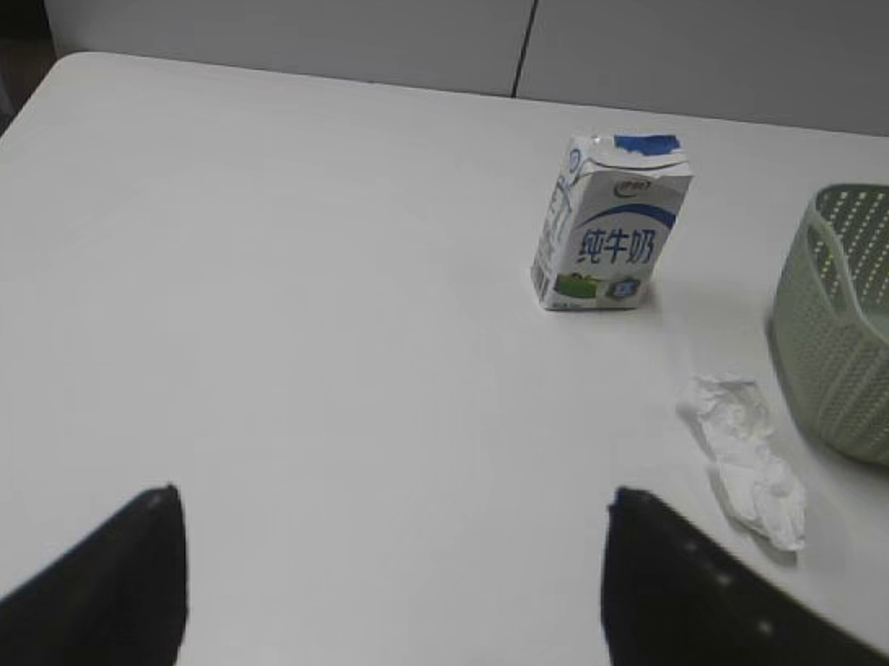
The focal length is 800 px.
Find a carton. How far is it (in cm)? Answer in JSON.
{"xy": [621, 189], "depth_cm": 45.6}
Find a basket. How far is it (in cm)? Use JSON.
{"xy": [837, 287], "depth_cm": 44.2}
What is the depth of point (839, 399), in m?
0.43
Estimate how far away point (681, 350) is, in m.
0.51
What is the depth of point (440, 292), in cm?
52.6
